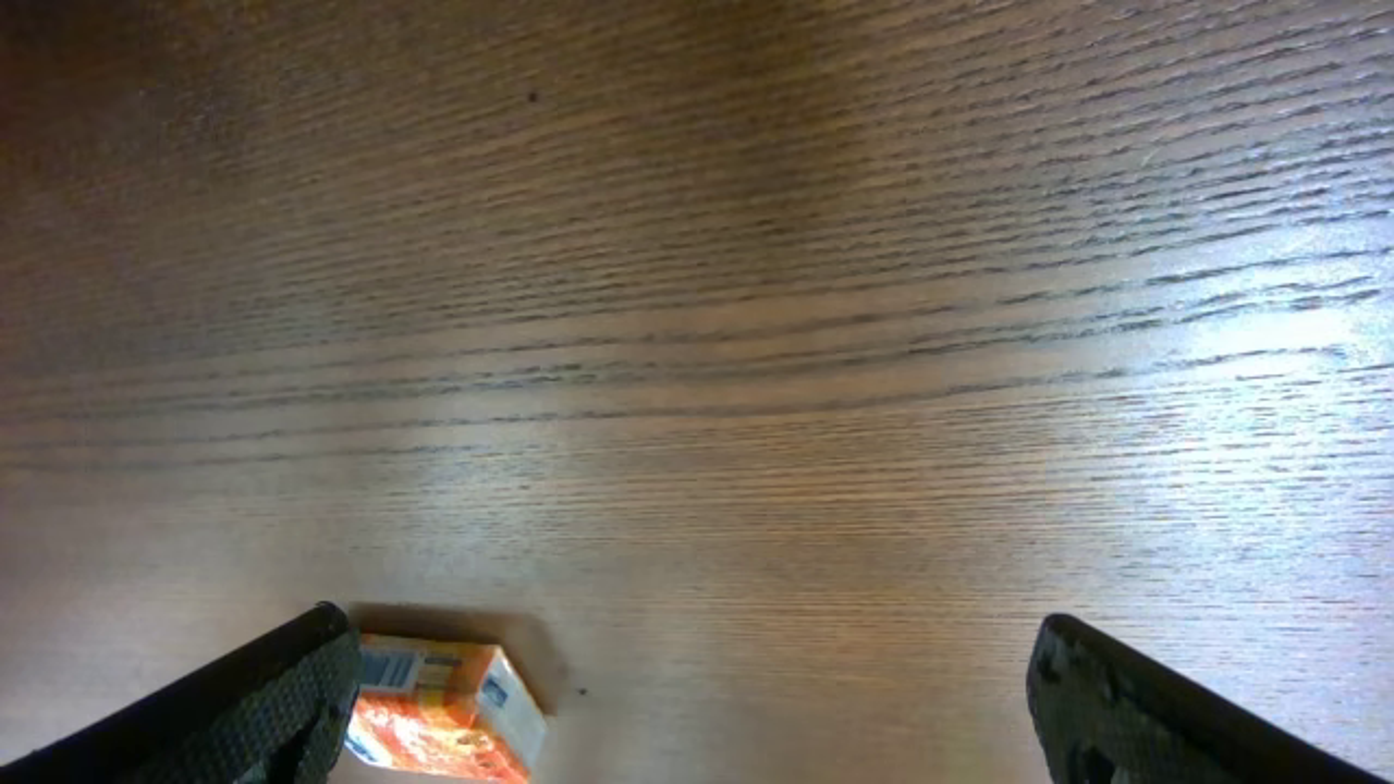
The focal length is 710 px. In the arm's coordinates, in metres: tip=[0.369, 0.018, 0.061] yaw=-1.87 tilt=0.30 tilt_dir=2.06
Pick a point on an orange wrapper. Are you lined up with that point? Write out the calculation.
Orange wrapper: pixel (447, 717)
Where the gripper would land: (761, 366)
Error right in the picture: about -0.091 m
Error up in the picture: about -0.137 m
Picture right, in the arm's axes = (cos(yaw), sin(yaw)) = (cos(-1.87), sin(-1.87)) = (-0.295, -0.956)
Picture up, in the arm's axes = (-sin(yaw), cos(yaw)) = (0.956, -0.295)
Move = error right * picture right + error up * picture up = -0.091 * (-0.295, -0.956) + (-0.137) * (0.956, -0.295) = (-0.104, 0.127) m
New position = tip + move = (0.369, 0.018) + (-0.104, 0.127) = (0.265, 0.145) m
Distance to move = sqrt((-0.104)^2 + 0.127^2) = 0.164 m
Lined up (within 0.02 m)? 0.164 >= 0.02, so no
